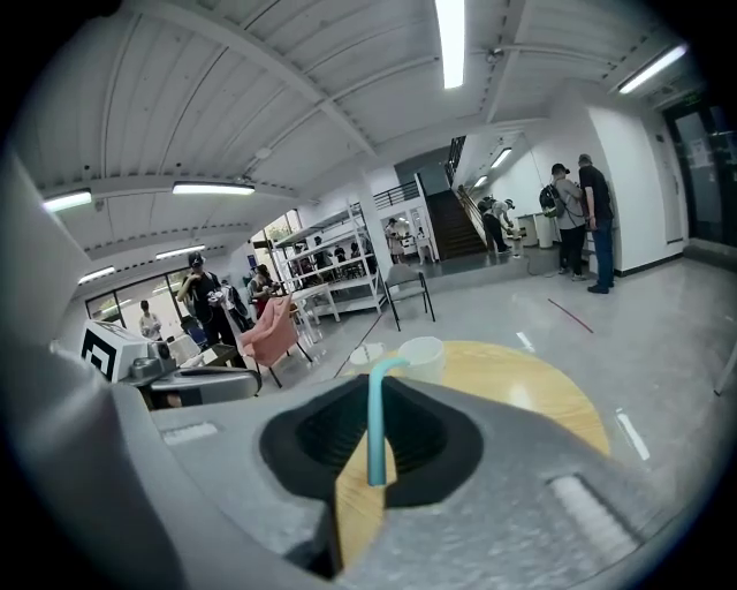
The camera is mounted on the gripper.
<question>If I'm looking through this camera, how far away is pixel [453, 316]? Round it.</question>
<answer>About 2.2 m.</answer>
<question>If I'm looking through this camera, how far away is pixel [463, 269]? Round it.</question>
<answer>About 3.2 m.</answer>
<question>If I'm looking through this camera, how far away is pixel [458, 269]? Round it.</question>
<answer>About 3.3 m.</answer>
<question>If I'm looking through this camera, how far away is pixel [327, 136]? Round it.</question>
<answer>About 2.1 m.</answer>
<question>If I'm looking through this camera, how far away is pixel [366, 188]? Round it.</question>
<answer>About 3.0 m.</answer>
